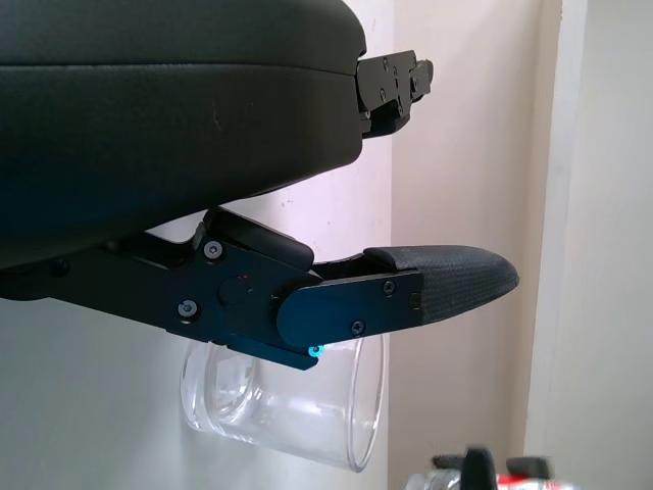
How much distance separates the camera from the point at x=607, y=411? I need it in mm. 544 millimeters
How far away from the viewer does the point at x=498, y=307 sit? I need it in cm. 54.2 centimeters
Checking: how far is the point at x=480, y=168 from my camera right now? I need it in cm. 52.4 centimeters
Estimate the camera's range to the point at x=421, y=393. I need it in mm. 591 millimeters
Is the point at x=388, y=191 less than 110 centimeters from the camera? yes
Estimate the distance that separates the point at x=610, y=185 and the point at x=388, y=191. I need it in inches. 11.0 inches
